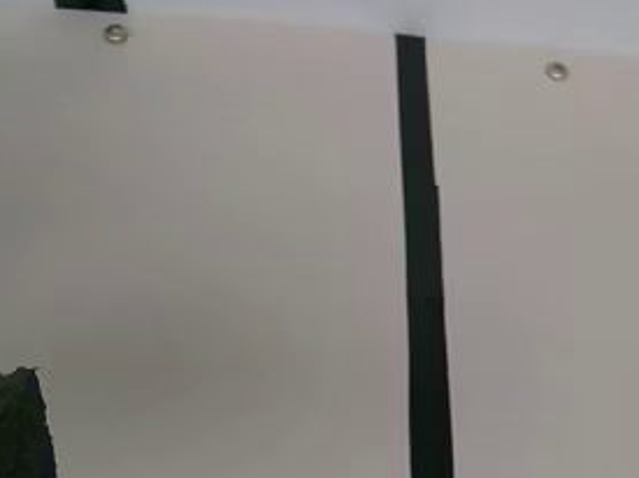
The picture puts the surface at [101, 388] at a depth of 414 mm.
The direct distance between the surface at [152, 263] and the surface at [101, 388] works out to 70 mm.
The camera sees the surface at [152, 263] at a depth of 454 mm.
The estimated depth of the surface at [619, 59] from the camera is 562 mm.
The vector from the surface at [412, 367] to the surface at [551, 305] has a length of 82 mm.
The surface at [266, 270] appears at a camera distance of 455 mm.
